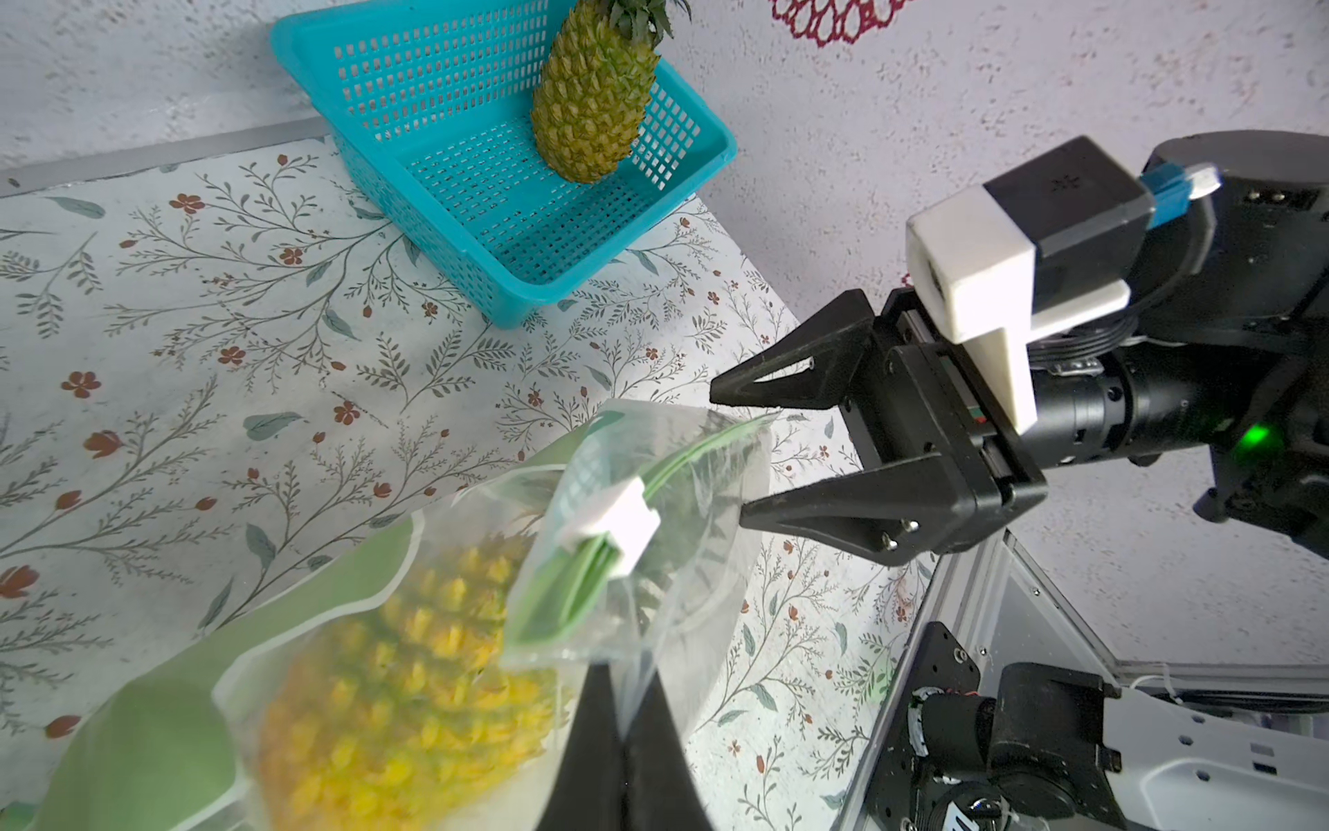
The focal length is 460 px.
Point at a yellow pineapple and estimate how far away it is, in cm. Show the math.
Position in the image: (592, 93)
Endpoints: (545, 64), (648, 101)
Size in the image = √((648 - 545)² + (101 - 64)²) = 109 px
True size ≈ 10.7 cm
Depth = focal length · true size / size in the image = 460 · 10.7 / 109 = 45.2 cm
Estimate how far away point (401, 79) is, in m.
0.42
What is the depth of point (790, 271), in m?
0.66
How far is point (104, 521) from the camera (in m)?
0.26
